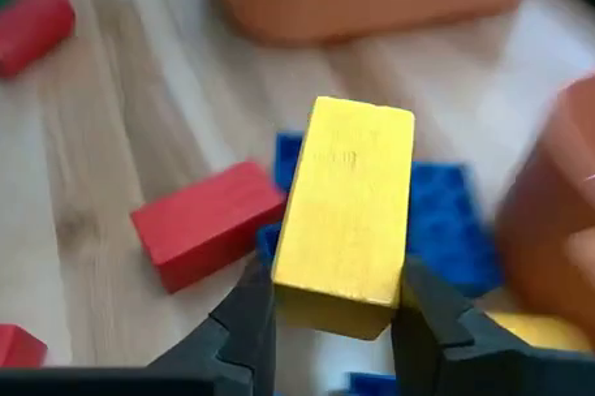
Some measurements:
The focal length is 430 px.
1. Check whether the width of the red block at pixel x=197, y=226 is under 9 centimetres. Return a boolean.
true
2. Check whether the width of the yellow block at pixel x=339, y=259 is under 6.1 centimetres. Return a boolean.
true
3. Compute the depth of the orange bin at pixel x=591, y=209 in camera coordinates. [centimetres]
about 13.3 centimetres
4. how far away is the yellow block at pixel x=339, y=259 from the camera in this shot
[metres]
about 0.098 metres
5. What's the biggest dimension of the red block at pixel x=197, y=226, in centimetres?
about 6.0 centimetres
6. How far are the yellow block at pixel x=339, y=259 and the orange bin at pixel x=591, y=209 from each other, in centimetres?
about 9.4 centimetres
